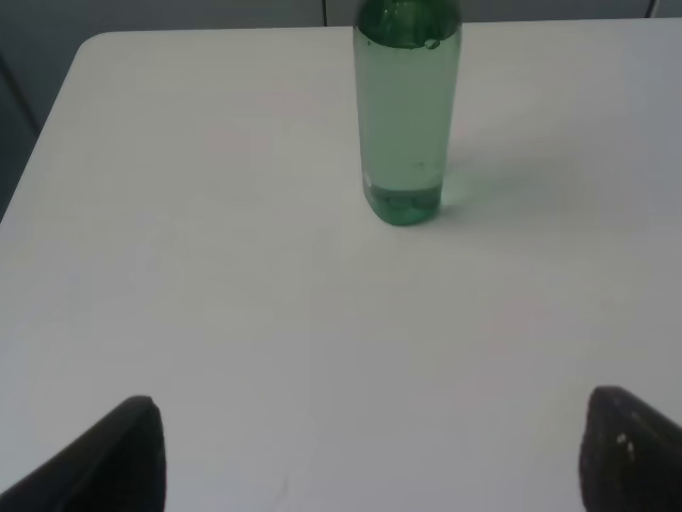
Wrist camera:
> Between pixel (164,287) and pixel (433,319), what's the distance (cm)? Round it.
about 19 cm
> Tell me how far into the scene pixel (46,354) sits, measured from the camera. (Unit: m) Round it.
about 0.43 m
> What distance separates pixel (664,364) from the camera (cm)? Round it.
about 43 cm
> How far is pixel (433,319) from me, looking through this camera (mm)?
about 449 mm
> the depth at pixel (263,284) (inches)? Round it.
about 18 in
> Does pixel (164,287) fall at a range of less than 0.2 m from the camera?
no
